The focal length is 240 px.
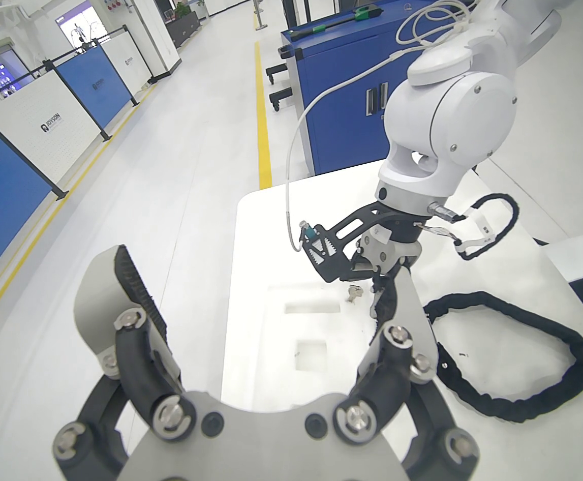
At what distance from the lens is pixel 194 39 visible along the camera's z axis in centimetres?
605.9

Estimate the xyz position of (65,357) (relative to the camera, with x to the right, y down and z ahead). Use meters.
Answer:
(-1.281, 0.660, 1.169)

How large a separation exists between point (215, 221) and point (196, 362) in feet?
2.988

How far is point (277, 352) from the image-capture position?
39.4 cm

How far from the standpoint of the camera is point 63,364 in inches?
44.97

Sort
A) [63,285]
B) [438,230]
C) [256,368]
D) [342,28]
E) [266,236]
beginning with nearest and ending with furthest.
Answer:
[438,230], [256,368], [266,236], [342,28], [63,285]

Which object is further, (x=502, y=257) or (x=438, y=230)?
(x=502, y=257)

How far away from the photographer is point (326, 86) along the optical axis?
3.411ft

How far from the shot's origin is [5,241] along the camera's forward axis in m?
1.864

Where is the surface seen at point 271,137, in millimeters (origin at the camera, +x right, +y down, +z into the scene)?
(-178, -919, 2198)

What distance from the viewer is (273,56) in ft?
12.335

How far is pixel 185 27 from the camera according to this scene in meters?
5.552

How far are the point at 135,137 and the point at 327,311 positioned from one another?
382.1 centimetres

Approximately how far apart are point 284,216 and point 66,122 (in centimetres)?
380.2

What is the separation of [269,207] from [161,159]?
2348 millimetres

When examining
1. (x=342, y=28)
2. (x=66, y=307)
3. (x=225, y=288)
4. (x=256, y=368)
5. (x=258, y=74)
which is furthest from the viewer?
(x=258, y=74)

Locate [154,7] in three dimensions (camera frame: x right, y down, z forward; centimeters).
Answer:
(-279.6, -483.6, 464.7)

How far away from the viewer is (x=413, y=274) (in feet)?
1.555

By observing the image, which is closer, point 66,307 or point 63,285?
point 66,307

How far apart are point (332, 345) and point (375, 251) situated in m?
0.168

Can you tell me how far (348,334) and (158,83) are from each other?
643.3 cm

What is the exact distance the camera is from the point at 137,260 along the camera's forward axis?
155.2 centimetres

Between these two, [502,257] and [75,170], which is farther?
[75,170]
